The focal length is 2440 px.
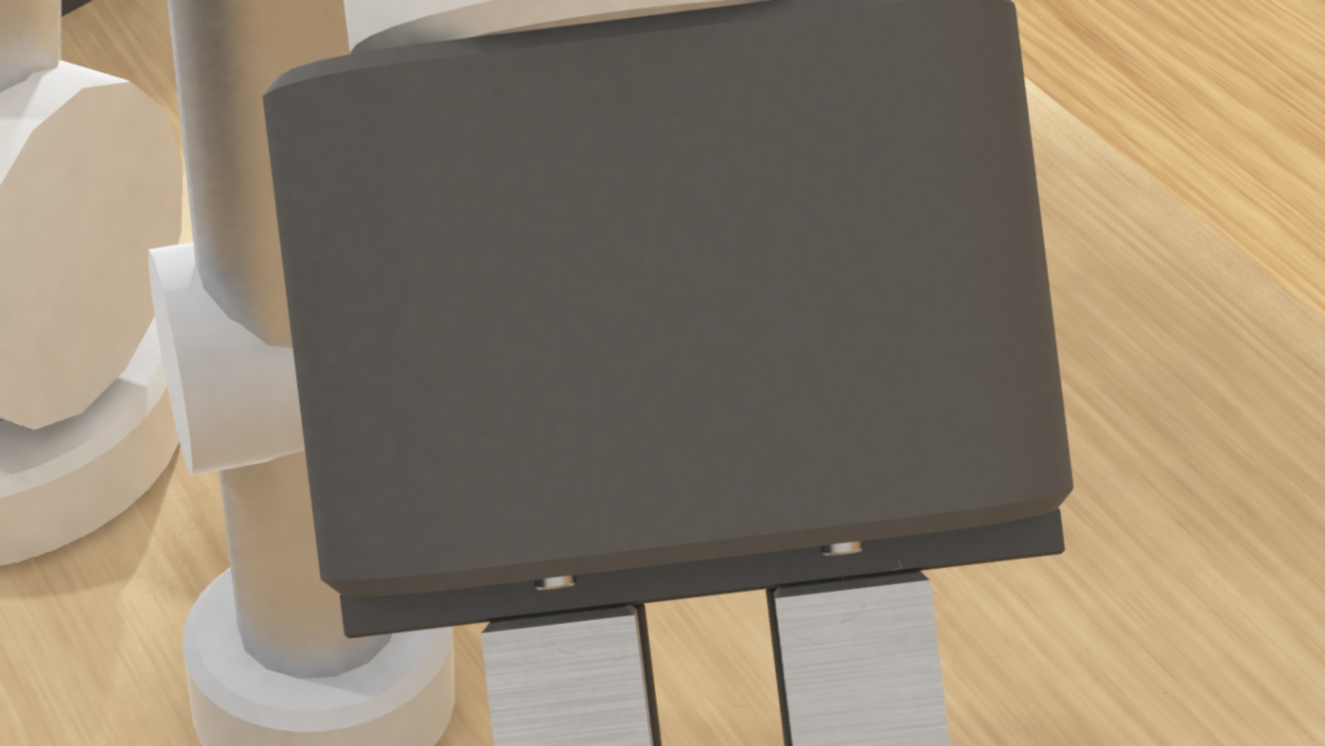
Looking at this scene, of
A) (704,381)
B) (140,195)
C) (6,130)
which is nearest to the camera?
(704,381)

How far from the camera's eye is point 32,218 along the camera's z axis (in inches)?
27.26

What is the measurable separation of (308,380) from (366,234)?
21mm

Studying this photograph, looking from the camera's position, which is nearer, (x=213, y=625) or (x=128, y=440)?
(x=213, y=625)

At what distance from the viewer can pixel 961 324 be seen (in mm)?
280

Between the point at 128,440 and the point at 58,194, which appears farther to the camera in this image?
the point at 128,440

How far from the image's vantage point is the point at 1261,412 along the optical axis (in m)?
0.824

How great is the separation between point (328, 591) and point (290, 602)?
1.1cm

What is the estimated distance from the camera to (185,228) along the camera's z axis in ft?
2.913

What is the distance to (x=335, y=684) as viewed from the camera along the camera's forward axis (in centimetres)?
66.9

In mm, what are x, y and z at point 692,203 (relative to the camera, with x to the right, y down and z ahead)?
(3, -19, 280)

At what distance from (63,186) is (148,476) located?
0.364 feet

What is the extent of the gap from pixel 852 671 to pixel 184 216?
0.635m

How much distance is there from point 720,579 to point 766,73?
0.209 feet

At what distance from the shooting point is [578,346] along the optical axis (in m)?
0.280

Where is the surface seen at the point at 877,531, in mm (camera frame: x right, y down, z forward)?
(25, 18, 281)

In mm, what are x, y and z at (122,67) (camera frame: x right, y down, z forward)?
(-215, -121, 969)

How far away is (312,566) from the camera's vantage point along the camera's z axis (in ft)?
2.114

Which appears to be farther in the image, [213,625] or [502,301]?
[213,625]

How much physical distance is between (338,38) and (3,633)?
0.273 meters

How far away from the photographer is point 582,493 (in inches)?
11.03

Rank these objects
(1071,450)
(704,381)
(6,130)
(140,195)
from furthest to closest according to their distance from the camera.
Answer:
(1071,450), (140,195), (6,130), (704,381)

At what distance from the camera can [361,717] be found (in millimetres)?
664
